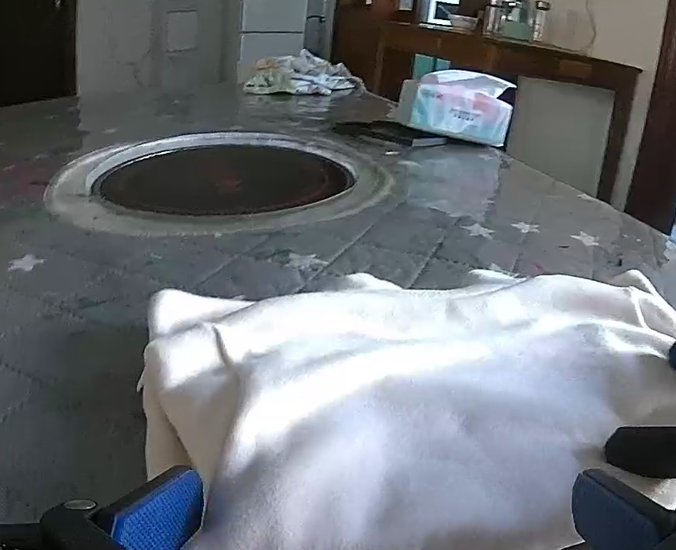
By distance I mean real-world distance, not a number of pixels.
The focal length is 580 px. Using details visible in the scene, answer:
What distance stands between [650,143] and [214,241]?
2.125 m

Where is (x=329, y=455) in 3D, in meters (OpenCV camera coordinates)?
(-0.003, 0.053, 0.165)

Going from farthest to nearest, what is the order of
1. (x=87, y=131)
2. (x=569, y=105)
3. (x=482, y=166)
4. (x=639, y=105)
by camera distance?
(x=569, y=105) > (x=639, y=105) > (x=87, y=131) > (x=482, y=166)

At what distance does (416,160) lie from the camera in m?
0.586

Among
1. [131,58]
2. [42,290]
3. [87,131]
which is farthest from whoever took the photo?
[131,58]

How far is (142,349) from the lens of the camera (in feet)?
0.836

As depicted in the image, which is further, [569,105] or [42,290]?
[569,105]

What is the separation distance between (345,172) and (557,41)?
2198 mm

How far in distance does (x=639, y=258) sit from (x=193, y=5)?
13.849 feet

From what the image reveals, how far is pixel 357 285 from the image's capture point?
285 millimetres

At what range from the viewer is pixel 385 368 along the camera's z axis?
0.210 m

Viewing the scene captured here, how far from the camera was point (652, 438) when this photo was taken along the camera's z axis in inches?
6.45

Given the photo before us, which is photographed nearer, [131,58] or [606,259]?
[606,259]

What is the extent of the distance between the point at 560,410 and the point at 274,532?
0.372ft

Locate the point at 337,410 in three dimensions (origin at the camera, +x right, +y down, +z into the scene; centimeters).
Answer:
(0.0, 4.5, 18.7)

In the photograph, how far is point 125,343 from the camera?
0.849 feet

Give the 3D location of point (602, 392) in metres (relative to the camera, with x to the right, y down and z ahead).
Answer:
(0.104, 0.045, 0.207)

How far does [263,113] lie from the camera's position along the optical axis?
2.517 feet

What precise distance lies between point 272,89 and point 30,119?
395 millimetres

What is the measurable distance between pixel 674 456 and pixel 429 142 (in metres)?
0.536

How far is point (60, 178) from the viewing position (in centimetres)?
49.3

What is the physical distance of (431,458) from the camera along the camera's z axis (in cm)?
17.1

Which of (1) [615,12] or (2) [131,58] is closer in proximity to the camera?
(1) [615,12]
